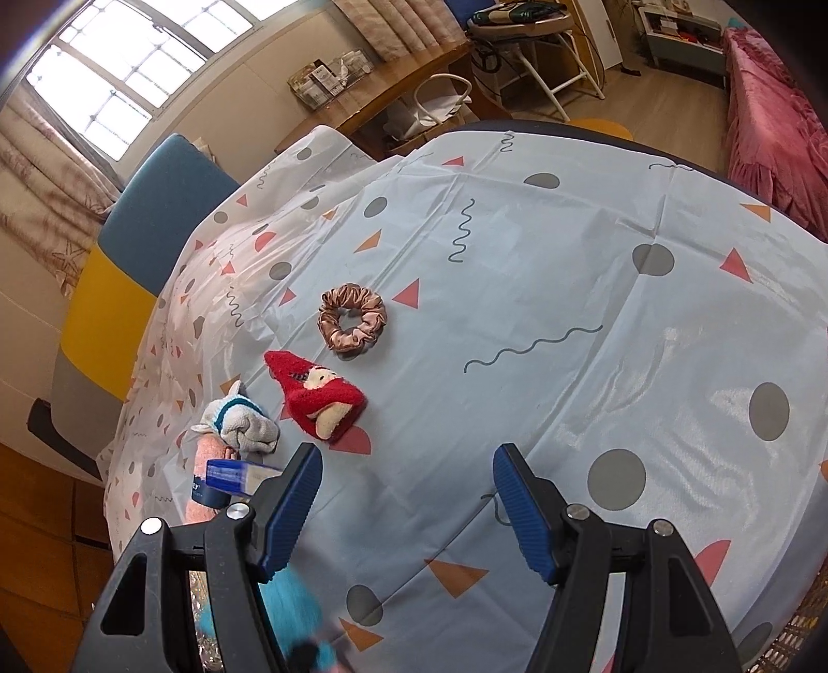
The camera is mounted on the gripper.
* **the bronze satin scrunchie width (real) (cm):** 5.6
